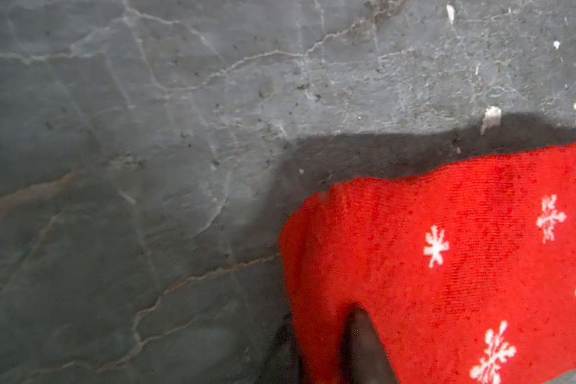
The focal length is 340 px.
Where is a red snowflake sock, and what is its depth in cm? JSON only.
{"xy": [521, 268], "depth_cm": 11.3}
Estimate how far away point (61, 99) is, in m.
0.074
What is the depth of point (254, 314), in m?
0.092
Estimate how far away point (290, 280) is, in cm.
8.9
